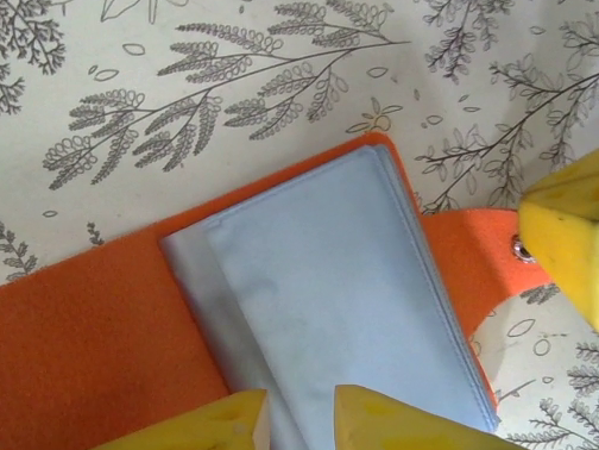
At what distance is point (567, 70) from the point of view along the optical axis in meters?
0.161

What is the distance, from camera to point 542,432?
0.159 metres

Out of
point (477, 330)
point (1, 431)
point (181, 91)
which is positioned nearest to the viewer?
point (1, 431)

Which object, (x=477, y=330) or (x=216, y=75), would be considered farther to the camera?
(x=477, y=330)

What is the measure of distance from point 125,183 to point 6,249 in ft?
0.112

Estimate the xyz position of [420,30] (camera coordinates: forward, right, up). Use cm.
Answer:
(14.7, 3.8, 6.1)

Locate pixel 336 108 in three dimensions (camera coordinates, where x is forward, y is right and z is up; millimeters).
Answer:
(140, 11, 35)

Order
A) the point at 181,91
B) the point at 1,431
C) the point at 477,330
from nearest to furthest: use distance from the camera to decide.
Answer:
the point at 1,431 → the point at 181,91 → the point at 477,330

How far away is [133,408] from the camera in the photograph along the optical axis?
0.104 m

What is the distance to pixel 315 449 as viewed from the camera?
0.378 ft

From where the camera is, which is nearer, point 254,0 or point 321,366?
point 321,366

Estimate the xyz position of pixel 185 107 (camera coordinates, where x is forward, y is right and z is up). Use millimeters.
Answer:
(129, -31, 32)

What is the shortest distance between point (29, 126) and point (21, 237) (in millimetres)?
29

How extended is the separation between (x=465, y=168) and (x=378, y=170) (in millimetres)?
42

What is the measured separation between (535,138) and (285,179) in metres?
0.089

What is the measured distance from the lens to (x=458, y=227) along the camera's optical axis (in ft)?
0.483

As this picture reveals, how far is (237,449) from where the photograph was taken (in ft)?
0.216

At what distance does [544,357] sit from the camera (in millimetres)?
159

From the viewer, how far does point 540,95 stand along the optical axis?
0.520 feet

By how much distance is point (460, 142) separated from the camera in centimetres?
15.1

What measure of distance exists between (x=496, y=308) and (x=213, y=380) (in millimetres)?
97

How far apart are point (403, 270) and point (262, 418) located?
5.6 cm

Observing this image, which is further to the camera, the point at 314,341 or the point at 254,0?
the point at 254,0
